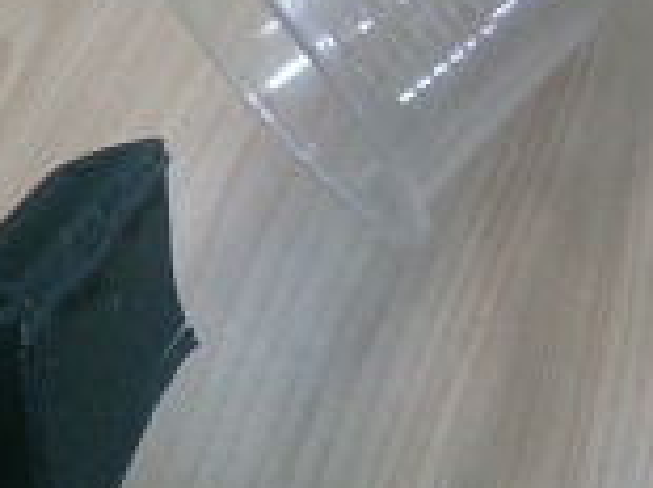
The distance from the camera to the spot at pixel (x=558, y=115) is 25 cm.
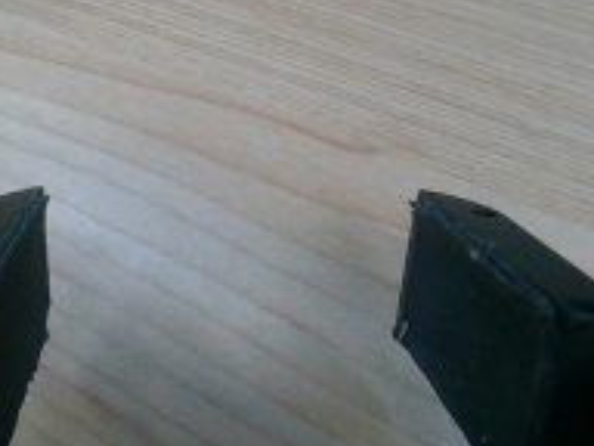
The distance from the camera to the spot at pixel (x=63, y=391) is 11 cm.
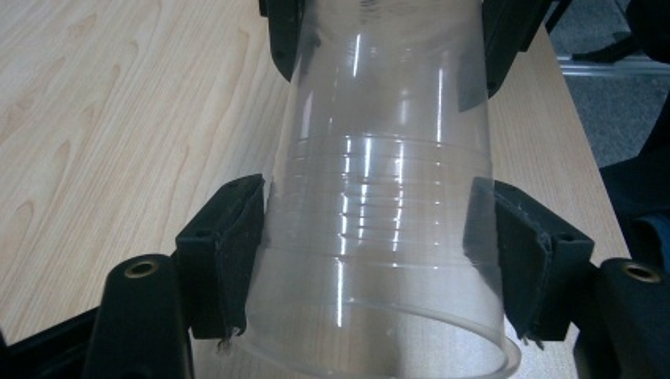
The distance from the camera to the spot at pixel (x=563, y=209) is 19 cm.
